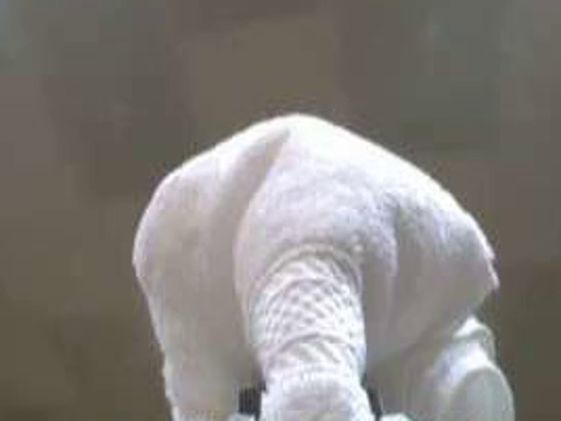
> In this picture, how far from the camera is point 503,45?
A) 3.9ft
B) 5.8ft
A) 3.9ft
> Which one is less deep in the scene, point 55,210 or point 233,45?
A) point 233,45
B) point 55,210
A) point 233,45
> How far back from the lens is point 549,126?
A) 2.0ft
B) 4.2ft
B) 4.2ft
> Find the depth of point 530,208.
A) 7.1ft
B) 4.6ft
B) 4.6ft
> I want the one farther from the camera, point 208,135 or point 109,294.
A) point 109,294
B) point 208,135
A) point 109,294
